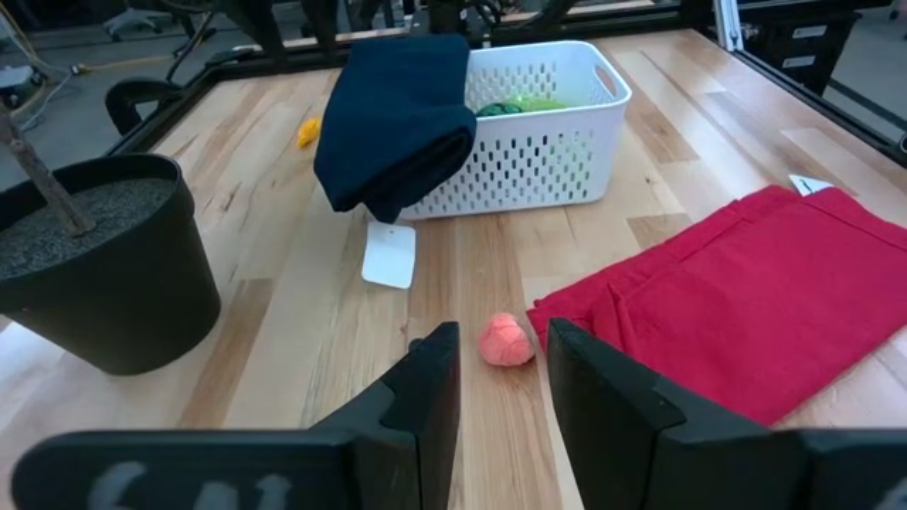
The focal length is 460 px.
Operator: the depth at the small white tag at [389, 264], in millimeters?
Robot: That's 323 mm.
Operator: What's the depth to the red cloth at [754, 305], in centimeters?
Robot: It's roughly 26.6 cm from the lens.
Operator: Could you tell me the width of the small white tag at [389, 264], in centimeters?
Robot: It's about 3.5 cm across.
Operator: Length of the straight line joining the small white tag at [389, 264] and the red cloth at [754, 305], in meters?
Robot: Around 0.230 m, point to point.
